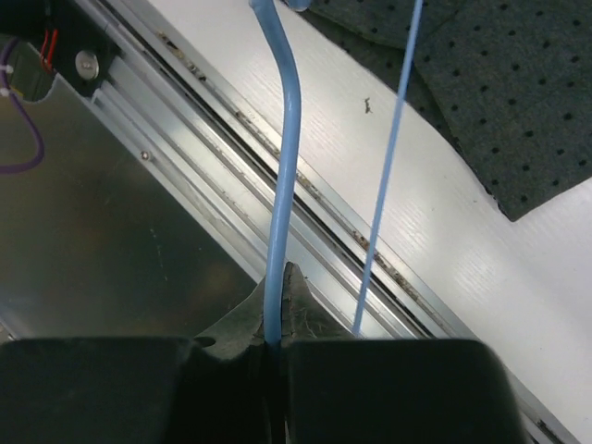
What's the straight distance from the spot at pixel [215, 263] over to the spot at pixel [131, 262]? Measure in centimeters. Looks like 12.0 cm.
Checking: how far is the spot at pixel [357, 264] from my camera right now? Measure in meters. Around 0.346 m.
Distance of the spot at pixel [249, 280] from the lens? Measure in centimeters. Approximately 38.7 cm.
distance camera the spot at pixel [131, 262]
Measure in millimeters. Maybe 439 mm.
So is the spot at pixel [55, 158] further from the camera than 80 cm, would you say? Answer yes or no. No
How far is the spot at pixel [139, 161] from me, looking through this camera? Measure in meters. 0.391 m.
